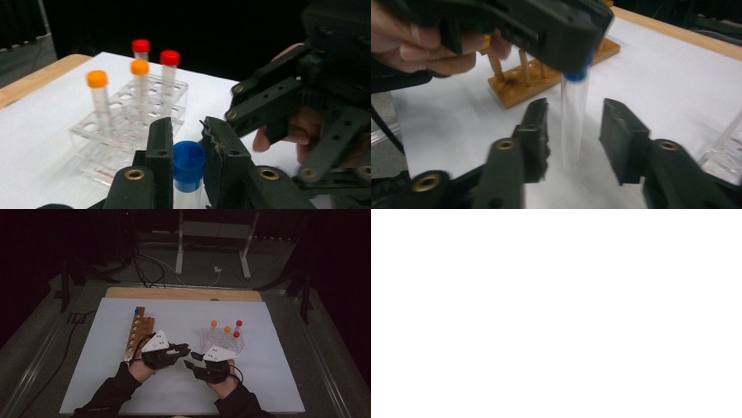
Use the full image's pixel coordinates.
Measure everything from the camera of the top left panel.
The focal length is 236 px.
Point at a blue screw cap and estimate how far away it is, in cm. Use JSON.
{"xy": [187, 165], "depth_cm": 8.7}
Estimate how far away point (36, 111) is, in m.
0.391
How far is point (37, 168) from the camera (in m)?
0.297
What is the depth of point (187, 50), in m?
0.967
